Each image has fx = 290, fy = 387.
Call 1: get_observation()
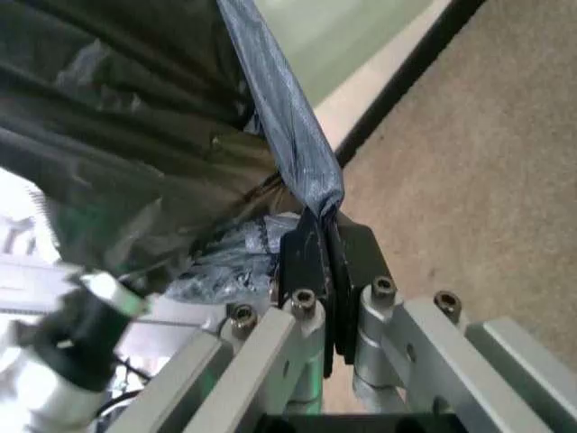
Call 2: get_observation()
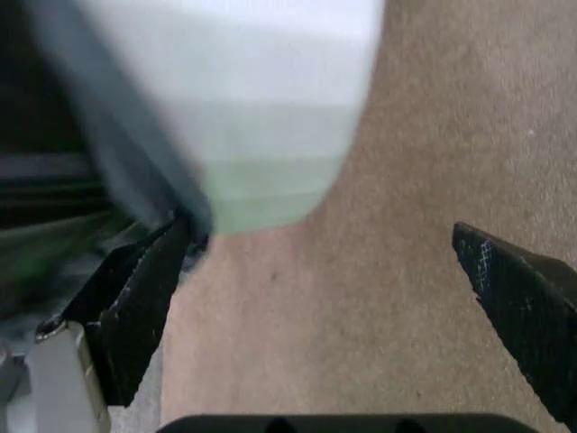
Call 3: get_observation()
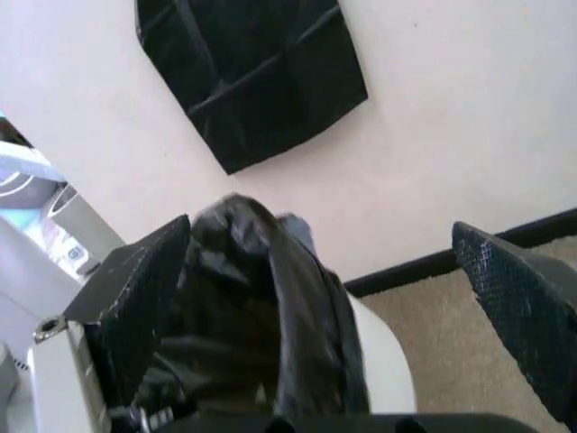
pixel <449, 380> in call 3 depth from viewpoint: 57.3 cm.
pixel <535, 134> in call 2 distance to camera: 35.6 cm.
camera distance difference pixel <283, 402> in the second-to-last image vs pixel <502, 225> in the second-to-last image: 13.2 cm.
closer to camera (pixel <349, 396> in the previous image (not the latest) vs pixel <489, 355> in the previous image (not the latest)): Pixel <489, 355> in the previous image (not the latest).
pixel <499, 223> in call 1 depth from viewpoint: 45.5 cm.
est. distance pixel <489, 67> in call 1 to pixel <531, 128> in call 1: 12.0 cm.
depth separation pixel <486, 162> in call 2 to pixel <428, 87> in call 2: 7.9 cm.
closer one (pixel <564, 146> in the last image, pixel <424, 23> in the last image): Pixel <424, 23> in the last image.
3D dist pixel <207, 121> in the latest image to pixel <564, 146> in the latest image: 63.1 cm.
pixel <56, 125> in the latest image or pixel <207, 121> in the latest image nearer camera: Pixel <207, 121> in the latest image.
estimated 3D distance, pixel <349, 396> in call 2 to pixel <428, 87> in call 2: 38.0 cm.
